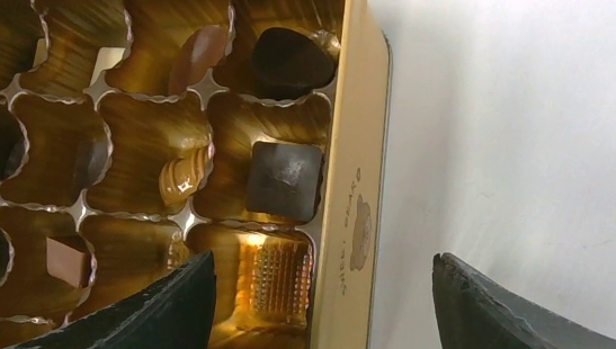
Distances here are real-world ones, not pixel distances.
Q: Determine the distance from the point at (159, 41) to the point at (563, 185).
A: Just about 15.7 cm.
Q: Determine the distance from the point at (161, 17) to the point at (547, 132).
A: Just about 14.7 cm.
Q: Determine the distance from the point at (587, 306) to the point at (525, 216).
A: Just about 3.6 cm.
Q: Give me the range from the camera to the point at (599, 146).
A: 16.2 cm.
Q: what is distance of the point at (159, 41) to the camera
A: It's about 19.2 cm away.
Q: Quick one: depth of the point at (563, 185)?
A: Estimated at 16.4 cm.
Q: depth from camera for the point at (525, 216)
A: Estimated at 16.7 cm.
Q: Tell me how far into the scene the point at (547, 132) sits, measured from the camera.
A: Close to 16.9 cm.
